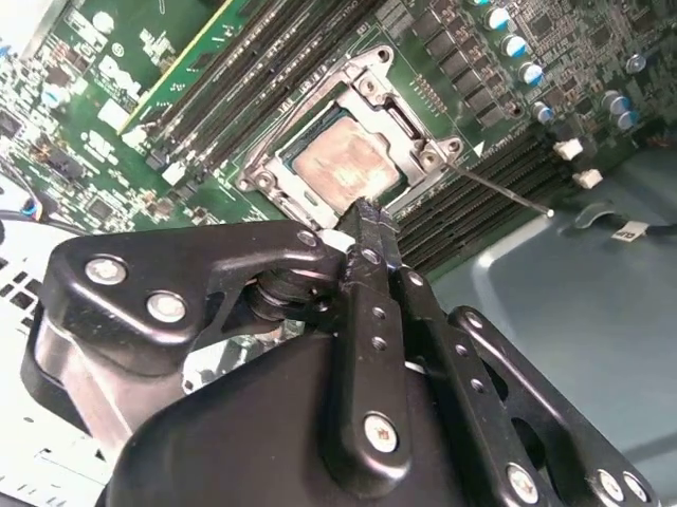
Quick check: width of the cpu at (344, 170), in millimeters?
43
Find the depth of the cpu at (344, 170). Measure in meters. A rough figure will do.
0.21
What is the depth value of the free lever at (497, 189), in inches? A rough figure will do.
9
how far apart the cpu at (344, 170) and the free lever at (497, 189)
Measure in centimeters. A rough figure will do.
8
